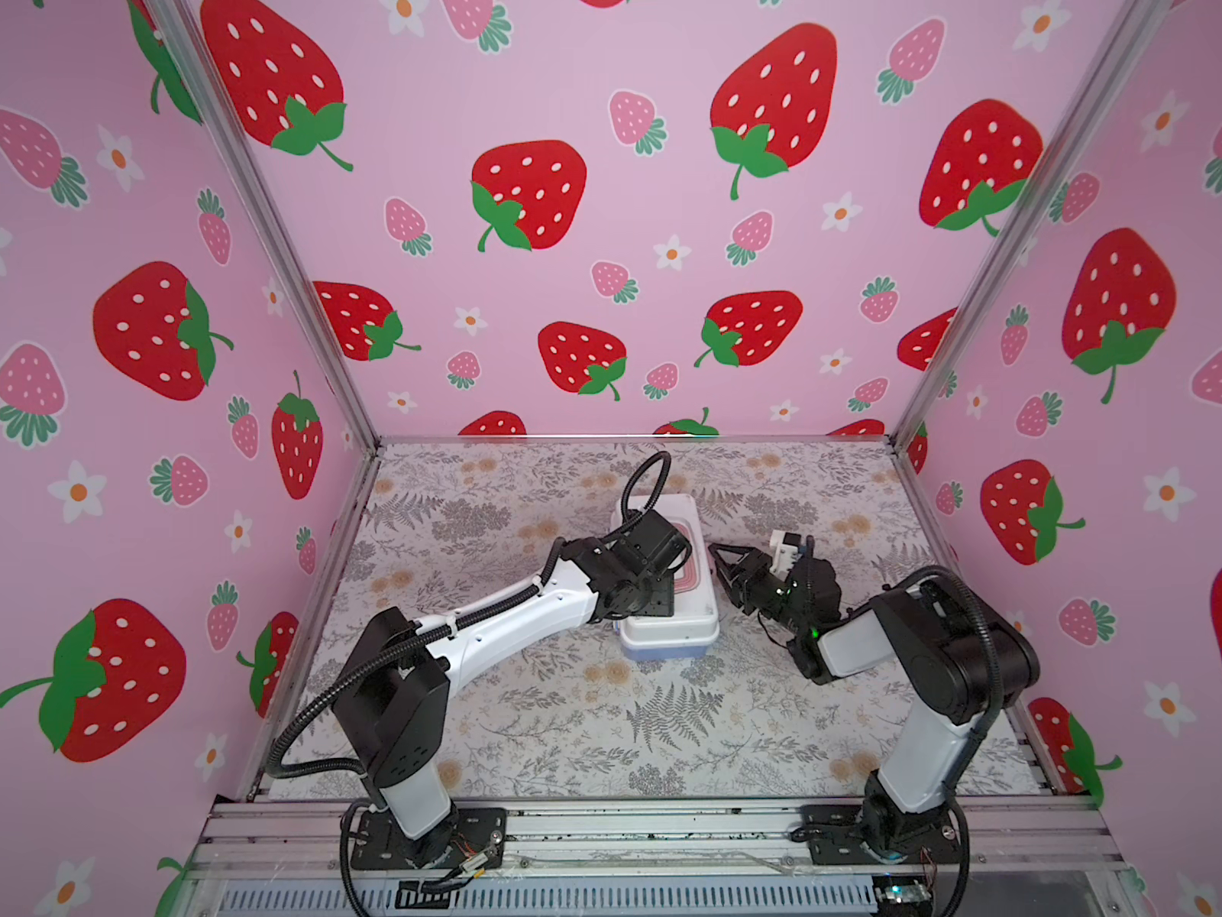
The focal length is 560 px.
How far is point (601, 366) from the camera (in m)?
1.141
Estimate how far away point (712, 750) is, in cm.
83.3
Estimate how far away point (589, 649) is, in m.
0.934
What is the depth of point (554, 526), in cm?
109.8
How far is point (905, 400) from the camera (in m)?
1.208
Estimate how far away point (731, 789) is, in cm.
79.9
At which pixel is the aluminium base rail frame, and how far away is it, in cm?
(1009, 833), 77.4 cm
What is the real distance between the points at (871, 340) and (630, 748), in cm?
87.5
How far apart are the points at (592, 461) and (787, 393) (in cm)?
44.3
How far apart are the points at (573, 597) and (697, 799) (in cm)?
44.8
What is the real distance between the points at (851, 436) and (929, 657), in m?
0.861
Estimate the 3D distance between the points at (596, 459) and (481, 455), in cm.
25.4
